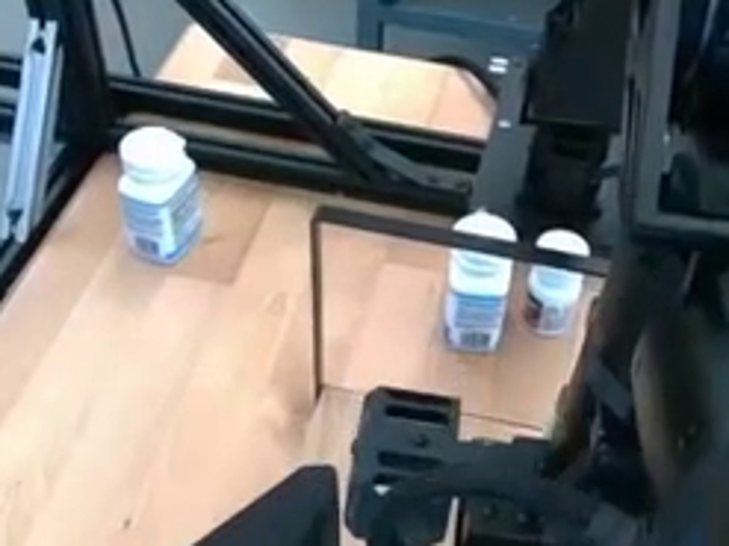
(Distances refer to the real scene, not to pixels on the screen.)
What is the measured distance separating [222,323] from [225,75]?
0.259m

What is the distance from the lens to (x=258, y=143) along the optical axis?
29.70 inches

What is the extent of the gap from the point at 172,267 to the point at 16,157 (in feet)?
0.432

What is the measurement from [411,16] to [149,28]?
4.164 ft

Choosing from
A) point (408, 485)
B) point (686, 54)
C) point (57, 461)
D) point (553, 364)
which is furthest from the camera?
point (553, 364)

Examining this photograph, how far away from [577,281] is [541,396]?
7.9 centimetres

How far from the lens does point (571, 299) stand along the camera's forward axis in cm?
62.6

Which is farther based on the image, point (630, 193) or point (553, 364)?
point (553, 364)

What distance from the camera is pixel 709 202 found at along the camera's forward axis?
0.192m

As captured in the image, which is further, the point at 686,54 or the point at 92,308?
the point at 92,308

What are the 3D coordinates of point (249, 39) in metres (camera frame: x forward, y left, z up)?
(0.669, 0.076, 0.156)

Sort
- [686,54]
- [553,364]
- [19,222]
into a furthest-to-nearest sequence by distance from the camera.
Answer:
1. [19,222]
2. [553,364]
3. [686,54]

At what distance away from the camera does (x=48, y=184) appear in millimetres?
735

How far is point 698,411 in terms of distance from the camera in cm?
17.8

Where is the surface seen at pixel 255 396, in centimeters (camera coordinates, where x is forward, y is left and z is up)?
(60.5, 6.7, -7.9)

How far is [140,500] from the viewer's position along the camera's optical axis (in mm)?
552

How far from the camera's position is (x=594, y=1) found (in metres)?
0.557

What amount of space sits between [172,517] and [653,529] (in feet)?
1.341

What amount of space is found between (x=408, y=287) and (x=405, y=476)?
15.02 inches

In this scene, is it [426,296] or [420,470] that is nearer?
[420,470]

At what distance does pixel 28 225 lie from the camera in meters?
0.699

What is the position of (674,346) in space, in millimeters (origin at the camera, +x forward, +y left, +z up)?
(196, -65, -16)

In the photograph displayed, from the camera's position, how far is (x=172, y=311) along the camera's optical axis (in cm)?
65.4
